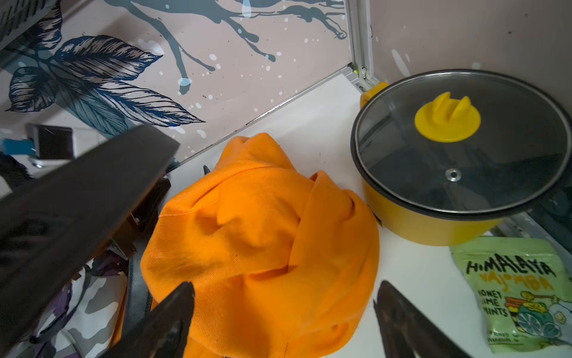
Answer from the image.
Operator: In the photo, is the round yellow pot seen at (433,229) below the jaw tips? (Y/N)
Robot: N.
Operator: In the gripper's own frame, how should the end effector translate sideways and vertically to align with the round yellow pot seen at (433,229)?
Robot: You'd move 15.0 cm right and 4.8 cm down.
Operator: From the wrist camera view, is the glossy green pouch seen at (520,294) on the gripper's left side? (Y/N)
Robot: N
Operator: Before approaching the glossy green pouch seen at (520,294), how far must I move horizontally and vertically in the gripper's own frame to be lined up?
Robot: You'd move 23.4 cm right and 10.0 cm down.
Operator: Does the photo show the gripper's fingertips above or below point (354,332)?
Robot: The gripper's fingertips appear above point (354,332) in the photo.
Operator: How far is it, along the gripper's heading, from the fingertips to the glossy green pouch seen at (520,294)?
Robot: Around 6.9 cm to go.
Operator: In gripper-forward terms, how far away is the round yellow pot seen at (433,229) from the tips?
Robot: Approx. 9.8 cm.
